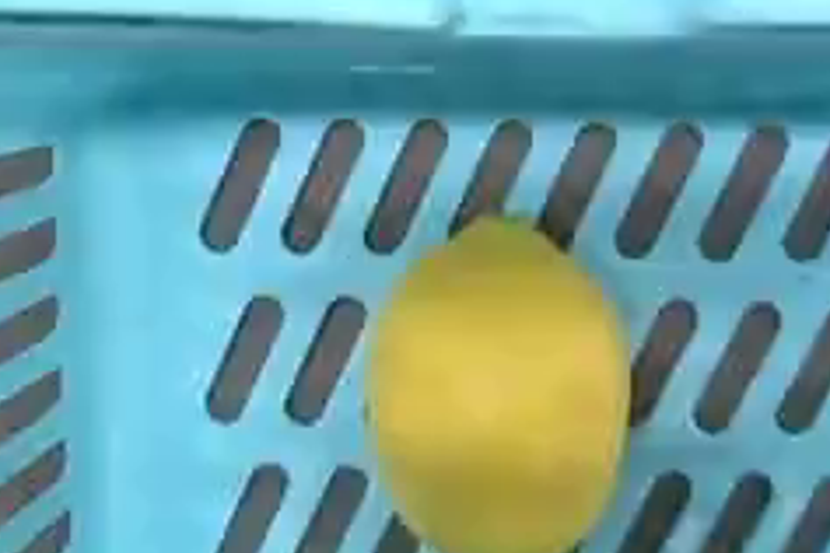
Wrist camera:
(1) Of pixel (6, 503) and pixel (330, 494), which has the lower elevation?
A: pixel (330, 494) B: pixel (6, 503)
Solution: A
